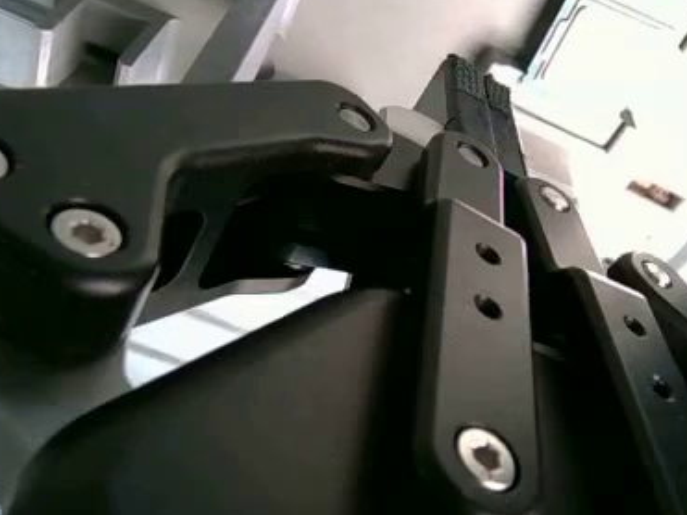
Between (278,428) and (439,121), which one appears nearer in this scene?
(278,428)

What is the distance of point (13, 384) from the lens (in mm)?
75

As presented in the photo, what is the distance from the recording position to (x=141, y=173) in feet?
0.288

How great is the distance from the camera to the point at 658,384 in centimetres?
9.2

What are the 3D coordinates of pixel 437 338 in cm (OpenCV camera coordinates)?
(1.0, 0.9, 8.0)

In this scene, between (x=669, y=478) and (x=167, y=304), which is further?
(x=167, y=304)

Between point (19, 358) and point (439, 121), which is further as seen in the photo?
point (439, 121)

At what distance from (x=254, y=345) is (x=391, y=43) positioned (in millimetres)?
197

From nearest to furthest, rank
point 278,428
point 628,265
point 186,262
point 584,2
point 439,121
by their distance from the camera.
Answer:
point 278,428 → point 186,262 → point 628,265 → point 439,121 → point 584,2

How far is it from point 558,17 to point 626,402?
0.178 meters

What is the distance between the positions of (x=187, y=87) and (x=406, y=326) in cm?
4.6

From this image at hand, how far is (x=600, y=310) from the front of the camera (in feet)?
0.326

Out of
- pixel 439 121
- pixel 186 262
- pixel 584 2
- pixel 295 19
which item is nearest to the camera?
pixel 186 262

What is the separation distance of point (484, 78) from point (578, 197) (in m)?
0.133

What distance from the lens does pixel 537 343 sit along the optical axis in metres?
0.108

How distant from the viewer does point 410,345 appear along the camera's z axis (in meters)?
0.087

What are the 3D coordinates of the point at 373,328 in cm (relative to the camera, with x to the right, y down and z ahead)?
(0.4, 0.9, 8.9)

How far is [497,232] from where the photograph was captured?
0.348ft

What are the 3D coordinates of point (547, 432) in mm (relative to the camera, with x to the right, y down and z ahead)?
(25, 21, 87)

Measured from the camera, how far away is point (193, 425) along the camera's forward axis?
0.068 metres

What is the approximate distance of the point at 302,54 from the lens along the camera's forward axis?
0.865 feet

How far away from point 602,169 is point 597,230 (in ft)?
0.118

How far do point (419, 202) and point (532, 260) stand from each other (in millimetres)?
22
